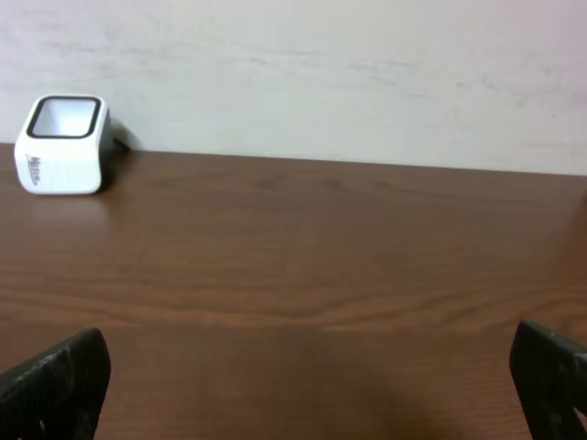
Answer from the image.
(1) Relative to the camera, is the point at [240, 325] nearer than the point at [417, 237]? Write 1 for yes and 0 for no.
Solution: 1
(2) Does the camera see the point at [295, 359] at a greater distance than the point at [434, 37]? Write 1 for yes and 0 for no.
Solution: 0
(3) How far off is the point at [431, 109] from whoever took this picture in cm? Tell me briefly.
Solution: The estimated depth of the point at [431, 109] from the camera is 58.7 centimetres.
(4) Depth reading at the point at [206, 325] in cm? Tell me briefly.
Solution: Looking through the camera, the point at [206, 325] is about 31.7 centimetres away.
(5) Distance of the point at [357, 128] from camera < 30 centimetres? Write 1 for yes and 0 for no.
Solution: 0
